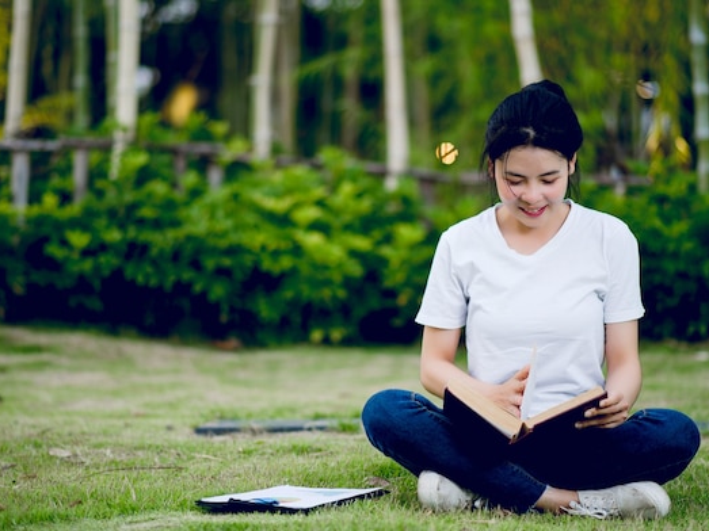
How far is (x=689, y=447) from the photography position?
2668 millimetres

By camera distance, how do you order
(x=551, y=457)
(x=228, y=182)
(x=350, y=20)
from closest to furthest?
1. (x=551, y=457)
2. (x=228, y=182)
3. (x=350, y=20)

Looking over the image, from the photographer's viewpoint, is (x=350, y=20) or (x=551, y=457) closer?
(x=551, y=457)

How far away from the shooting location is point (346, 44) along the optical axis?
50.7 ft

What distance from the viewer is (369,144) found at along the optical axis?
14930mm

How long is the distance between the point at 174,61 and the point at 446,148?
13.8 m

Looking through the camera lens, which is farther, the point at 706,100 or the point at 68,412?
the point at 706,100

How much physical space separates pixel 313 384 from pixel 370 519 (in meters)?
3.62

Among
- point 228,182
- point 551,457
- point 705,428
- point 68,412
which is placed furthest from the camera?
point 228,182

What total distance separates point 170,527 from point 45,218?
18.2ft

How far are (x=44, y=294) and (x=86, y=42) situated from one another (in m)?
3.07

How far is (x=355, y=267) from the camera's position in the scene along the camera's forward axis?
25.2 feet

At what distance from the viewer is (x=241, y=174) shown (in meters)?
8.37

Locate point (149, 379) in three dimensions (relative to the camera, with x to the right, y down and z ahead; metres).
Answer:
(-1.19, 0.66, 6.19)

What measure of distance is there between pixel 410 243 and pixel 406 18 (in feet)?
17.1

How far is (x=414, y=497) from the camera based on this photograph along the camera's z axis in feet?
9.18

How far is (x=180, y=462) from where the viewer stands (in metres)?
3.34

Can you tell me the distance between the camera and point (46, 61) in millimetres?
12966

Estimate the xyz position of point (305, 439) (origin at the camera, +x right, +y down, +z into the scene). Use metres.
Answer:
(-0.17, 0.62, 3.81)

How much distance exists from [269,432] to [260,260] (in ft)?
12.0

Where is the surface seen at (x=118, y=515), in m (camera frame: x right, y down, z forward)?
(-0.57, 0.61, 2.60)

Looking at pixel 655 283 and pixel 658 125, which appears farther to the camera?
pixel 658 125

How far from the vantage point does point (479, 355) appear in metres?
2.70
